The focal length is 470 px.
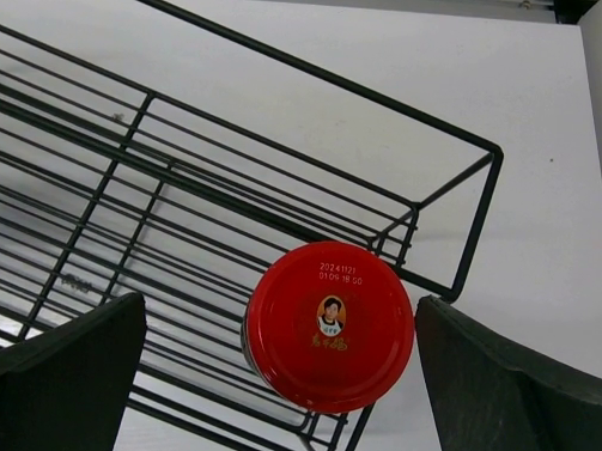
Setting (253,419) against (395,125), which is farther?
(395,125)

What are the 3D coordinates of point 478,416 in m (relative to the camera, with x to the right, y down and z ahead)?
(0.037, 0.040, 0.096)

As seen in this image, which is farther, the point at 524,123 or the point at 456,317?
the point at 524,123

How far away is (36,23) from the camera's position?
0.482 metres

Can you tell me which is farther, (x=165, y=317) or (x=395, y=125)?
(x=395, y=125)

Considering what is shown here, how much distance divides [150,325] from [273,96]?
0.861 feet

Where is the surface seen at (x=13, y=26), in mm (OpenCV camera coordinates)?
(-292, -202, 479)

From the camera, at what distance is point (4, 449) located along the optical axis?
7.8 centimetres

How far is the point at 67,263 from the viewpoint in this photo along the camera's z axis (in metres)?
0.430

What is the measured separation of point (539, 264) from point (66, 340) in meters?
0.497

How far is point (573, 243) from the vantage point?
50.5 cm

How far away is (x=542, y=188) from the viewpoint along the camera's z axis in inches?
20.27

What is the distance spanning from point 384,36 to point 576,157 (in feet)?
0.832

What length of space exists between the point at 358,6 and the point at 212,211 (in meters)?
0.297

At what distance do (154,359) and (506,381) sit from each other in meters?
0.393

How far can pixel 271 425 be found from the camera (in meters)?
0.424

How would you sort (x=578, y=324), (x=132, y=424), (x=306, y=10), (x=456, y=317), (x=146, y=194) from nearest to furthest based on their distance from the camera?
(x=456, y=317) < (x=132, y=424) < (x=146, y=194) < (x=578, y=324) < (x=306, y=10)

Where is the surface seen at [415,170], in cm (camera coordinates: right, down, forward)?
(12.1, -5.8, 49.9)

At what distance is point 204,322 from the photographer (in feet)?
1.432

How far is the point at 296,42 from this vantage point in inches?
20.29

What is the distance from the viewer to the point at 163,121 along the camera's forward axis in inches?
18.66

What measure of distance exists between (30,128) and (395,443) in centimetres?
46.5

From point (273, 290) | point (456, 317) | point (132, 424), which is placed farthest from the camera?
point (132, 424)
